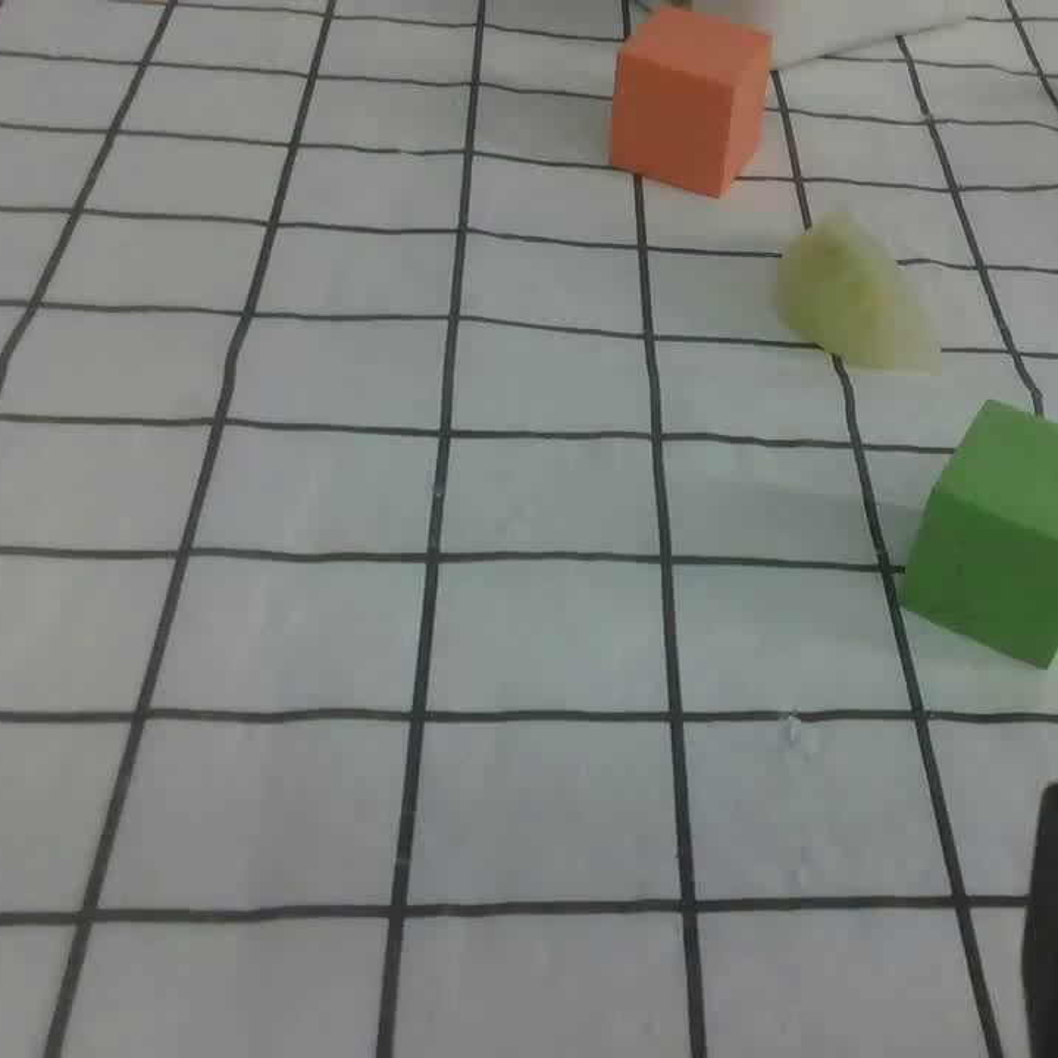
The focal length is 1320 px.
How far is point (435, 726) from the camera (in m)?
0.243
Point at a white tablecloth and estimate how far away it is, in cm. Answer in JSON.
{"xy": [206, 617], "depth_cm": 25.4}
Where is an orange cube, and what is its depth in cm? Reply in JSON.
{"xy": [689, 100], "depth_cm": 36.6}
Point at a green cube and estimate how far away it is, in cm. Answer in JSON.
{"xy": [1016, 534], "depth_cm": 25.4}
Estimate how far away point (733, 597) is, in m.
0.275
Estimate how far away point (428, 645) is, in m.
0.256
